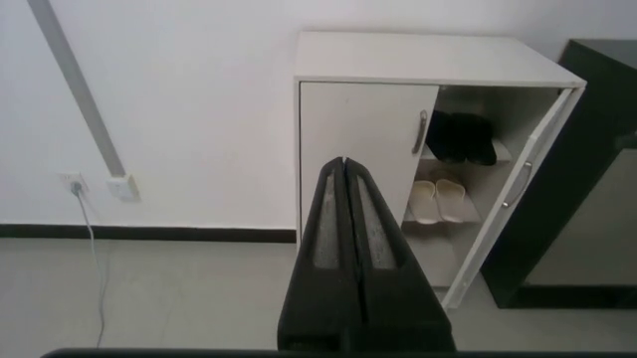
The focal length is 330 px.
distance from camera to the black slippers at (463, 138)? 82.4 centimeters or so.
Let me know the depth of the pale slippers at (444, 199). Depth: 97.7 centimeters.
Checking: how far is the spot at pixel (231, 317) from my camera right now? Roughly 108.6 centimeters from the viewpoint.
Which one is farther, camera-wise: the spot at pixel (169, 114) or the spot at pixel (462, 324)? The spot at pixel (462, 324) sits farther back.
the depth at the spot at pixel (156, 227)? About 124.0 centimeters.
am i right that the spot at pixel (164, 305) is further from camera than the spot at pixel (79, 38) yep
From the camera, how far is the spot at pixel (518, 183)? Maybe 75.2 centimeters.
